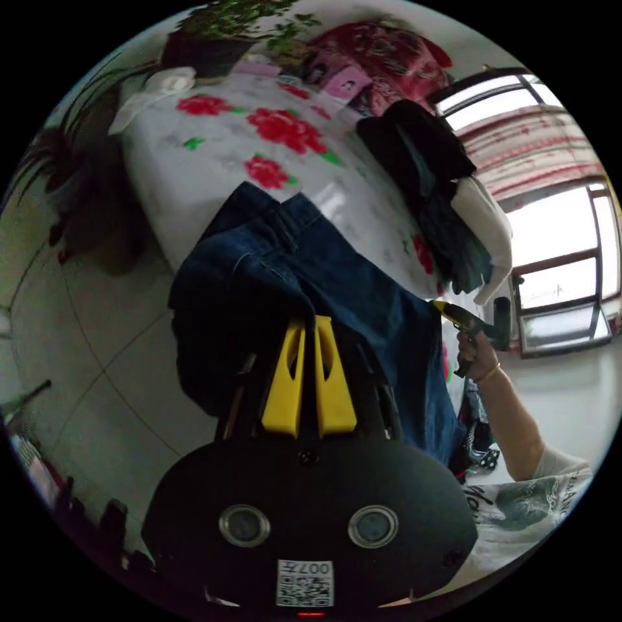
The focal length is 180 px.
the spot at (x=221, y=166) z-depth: 7.5 inches
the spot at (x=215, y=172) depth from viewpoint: 7.2 inches
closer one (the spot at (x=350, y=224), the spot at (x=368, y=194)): the spot at (x=350, y=224)
